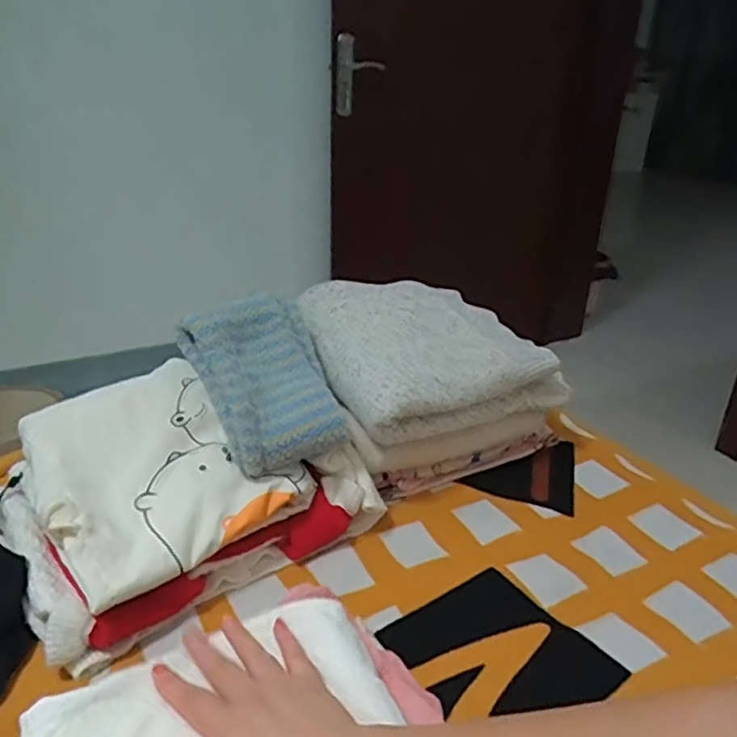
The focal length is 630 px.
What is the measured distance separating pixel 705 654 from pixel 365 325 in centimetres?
51.0

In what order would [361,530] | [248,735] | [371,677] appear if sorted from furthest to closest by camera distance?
[361,530], [371,677], [248,735]

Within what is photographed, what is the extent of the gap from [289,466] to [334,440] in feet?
0.187

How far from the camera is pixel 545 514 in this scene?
2.647 ft

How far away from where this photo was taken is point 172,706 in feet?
1.291

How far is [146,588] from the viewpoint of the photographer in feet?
1.930

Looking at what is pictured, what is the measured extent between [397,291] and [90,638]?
21.54 inches

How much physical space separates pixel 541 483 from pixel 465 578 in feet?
0.669

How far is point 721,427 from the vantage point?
2.175m

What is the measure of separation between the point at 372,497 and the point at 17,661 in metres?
0.381

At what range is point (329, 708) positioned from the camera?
383 millimetres

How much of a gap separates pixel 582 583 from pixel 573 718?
43.9 cm

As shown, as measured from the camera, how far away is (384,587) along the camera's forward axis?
27.51 inches

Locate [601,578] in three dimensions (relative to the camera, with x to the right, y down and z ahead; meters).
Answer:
(0.263, 0.236, 0.714)

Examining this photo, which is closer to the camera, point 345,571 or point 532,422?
point 345,571

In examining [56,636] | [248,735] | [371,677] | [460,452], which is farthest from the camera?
[460,452]

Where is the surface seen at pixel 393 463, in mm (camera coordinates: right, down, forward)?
(31, 117, 783)

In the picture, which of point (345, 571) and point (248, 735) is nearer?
point (248, 735)

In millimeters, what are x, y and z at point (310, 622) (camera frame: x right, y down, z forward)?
(-40, 177, 441)

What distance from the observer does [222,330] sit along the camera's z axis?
700 millimetres

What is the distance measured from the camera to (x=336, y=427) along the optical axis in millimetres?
696

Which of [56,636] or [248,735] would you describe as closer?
[248,735]

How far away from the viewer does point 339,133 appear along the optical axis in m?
1.820
